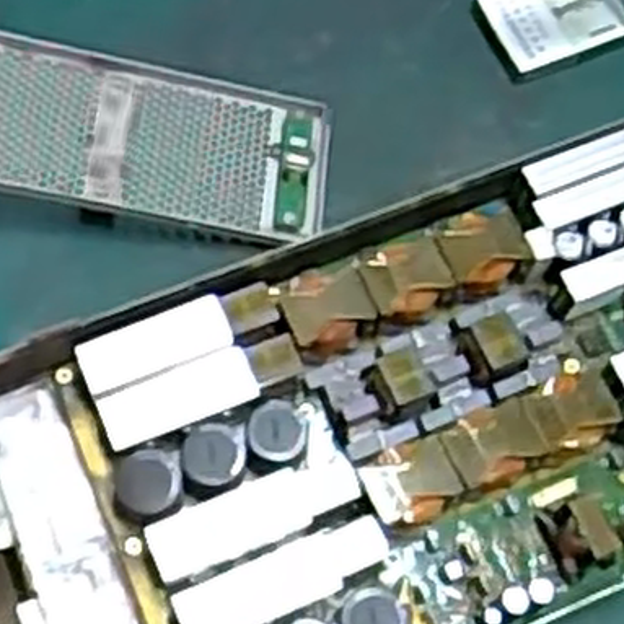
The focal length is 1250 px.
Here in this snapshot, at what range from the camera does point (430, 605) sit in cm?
58.2

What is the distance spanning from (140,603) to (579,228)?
27.8 cm

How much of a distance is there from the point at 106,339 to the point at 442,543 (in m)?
0.184

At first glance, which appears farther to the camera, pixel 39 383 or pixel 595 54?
pixel 595 54

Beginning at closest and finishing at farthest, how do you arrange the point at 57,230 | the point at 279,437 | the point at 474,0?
the point at 279,437 → the point at 57,230 → the point at 474,0

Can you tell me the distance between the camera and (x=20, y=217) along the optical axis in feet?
2.098

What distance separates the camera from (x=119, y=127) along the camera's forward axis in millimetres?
642

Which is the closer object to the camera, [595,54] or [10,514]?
[10,514]

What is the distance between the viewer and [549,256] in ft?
2.046

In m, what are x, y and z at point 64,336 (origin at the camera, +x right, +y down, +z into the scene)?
(-0.117, 0.011, 0.587)

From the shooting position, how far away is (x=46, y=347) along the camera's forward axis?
0.591 meters

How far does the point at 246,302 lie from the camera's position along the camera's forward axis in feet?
1.955

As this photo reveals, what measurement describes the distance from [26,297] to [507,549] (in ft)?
0.890

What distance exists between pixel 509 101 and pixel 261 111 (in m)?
0.139

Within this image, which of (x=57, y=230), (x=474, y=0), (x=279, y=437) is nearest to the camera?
(x=279, y=437)

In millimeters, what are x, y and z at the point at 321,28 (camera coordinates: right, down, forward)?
(6, -163, 711)

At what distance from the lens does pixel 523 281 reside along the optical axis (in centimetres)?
63.4

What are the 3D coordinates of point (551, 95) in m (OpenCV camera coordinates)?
(0.133, -0.121, 0.691)

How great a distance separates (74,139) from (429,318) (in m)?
0.201

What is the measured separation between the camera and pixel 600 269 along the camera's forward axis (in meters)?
0.620

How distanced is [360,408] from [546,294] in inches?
4.77

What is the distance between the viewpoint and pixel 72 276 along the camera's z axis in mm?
647
